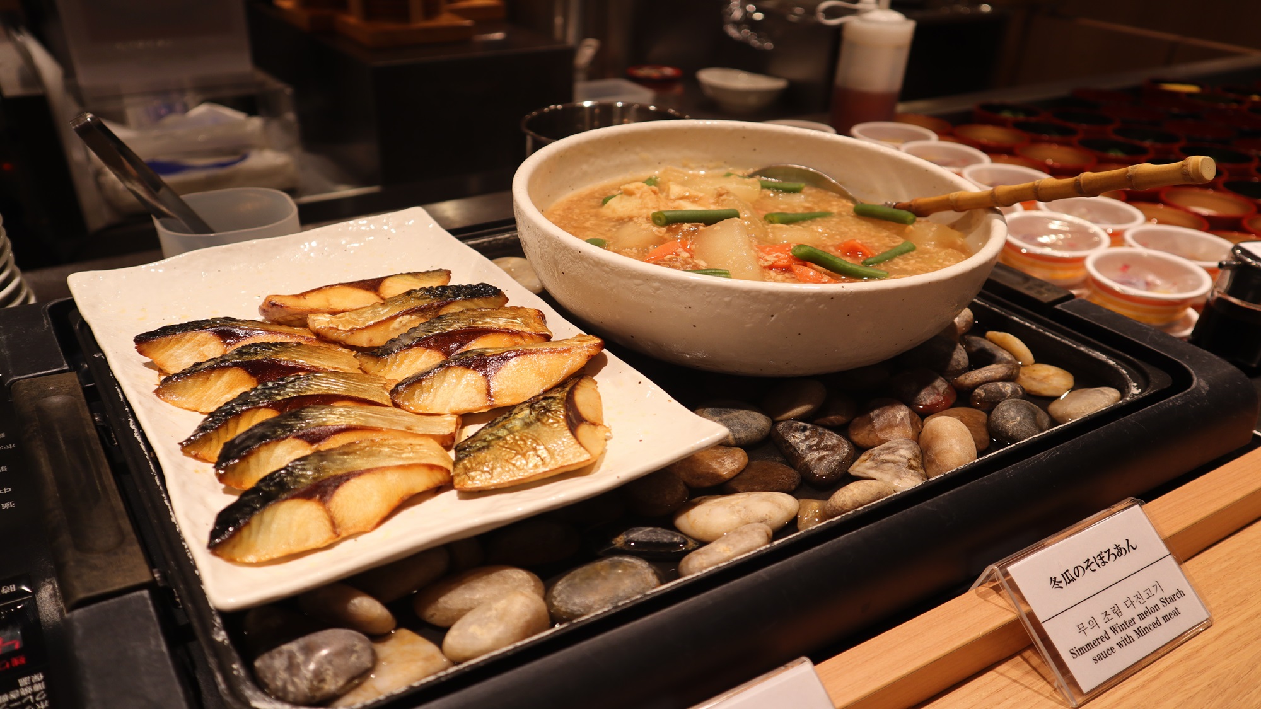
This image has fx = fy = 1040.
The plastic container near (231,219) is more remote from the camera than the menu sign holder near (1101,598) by 256 mm.
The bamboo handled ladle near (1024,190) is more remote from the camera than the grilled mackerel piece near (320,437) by 136 mm.
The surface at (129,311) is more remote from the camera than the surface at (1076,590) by 86 mm.
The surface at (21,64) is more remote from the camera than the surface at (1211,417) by 435 mm.
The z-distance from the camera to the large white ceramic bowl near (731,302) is 588 mm.
